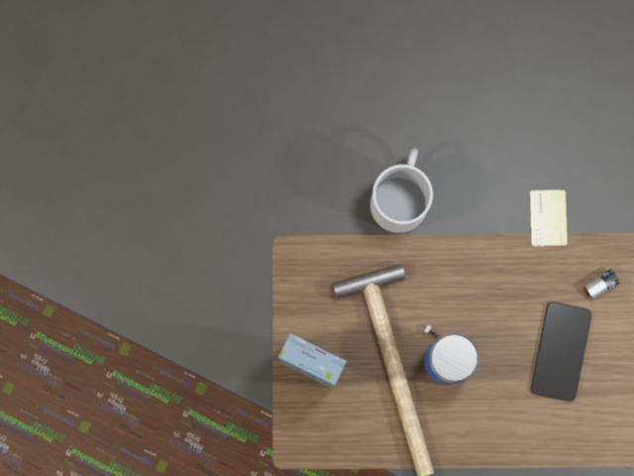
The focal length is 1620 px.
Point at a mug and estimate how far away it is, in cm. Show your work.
Location: (401, 196)
Edge pixels: (374, 219), (426, 178)
Size in the image = √((426 - 374)² + (219 - 178)²) = 66 px
Real size ≈ 10.2 cm
Distance = focal length · real size / size in the image = 1620 · 10.2 / 66 = 250.4 cm
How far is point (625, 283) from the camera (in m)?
2.53
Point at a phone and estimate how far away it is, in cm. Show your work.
Location: (561, 351)
Edge pixels: (552, 398), (570, 305)
Size in the image = √((570 - 552)² + (398 - 305)²) = 95 px
Real size ≈ 14.6 cm
Distance = focal length · real size / size in the image = 1620 · 14.6 / 95 = 249.0 cm
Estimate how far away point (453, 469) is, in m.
2.49
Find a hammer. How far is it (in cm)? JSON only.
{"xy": [390, 353], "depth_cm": 248.8}
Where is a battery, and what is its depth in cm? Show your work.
Location: (601, 284)
Edge pixels: (587, 293), (615, 275)
Size in the image = √((615 - 587)² + (293 - 275)²) = 33 px
Real size ≈ 5.1 cm
Distance = focal length · real size / size in the image = 1620 · 5.1 / 33 = 250.4 cm
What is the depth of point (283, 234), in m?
2.54
